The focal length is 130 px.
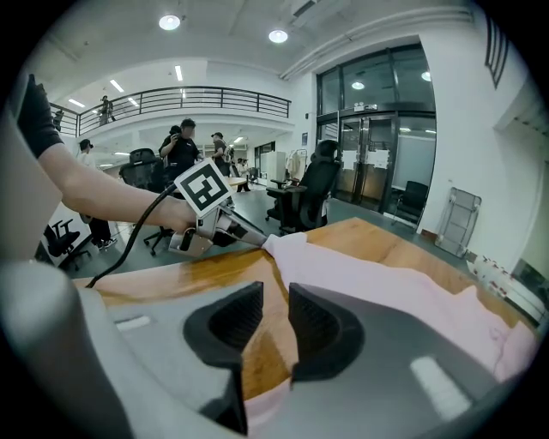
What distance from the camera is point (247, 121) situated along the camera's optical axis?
364.1 centimetres

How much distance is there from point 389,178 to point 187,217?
3752 mm

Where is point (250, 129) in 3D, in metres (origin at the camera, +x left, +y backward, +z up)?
(0.943, -4.339, 3.456)

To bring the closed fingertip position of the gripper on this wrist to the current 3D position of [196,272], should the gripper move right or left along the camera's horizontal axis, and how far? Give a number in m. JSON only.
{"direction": "left", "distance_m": 0.131}

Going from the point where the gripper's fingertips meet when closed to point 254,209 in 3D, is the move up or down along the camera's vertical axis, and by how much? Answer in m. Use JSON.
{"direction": "up", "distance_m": 0.280}

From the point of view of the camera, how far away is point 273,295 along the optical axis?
167 mm

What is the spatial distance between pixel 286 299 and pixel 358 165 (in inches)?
157.46

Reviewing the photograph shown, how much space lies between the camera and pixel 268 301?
158 mm

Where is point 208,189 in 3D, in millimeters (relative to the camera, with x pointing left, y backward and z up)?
(99, -174, 44)

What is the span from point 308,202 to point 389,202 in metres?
2.906

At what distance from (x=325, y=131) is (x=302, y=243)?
4853 millimetres

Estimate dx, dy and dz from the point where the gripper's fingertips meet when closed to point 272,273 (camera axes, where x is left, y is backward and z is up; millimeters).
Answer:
(-2, -99, -37)

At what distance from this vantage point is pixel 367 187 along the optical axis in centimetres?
298.4

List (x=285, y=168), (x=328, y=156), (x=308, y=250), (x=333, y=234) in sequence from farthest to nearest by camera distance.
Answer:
(x=285, y=168) > (x=328, y=156) > (x=333, y=234) > (x=308, y=250)

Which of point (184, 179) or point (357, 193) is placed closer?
point (184, 179)

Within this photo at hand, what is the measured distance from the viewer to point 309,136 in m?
3.886

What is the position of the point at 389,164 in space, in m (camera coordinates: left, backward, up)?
(-2.701, -2.323, 1.316)

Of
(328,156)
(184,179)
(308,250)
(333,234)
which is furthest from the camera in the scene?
(328,156)

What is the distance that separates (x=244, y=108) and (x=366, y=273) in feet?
17.383

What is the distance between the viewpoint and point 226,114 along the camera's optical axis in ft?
10.523

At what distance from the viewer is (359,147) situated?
2.865 metres

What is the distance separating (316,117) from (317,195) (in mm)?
4329

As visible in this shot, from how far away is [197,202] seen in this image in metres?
0.170

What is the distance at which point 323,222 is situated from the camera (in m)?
1.226

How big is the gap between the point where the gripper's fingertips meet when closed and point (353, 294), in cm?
14.2

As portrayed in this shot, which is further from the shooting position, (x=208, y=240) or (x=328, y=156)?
(x=328, y=156)
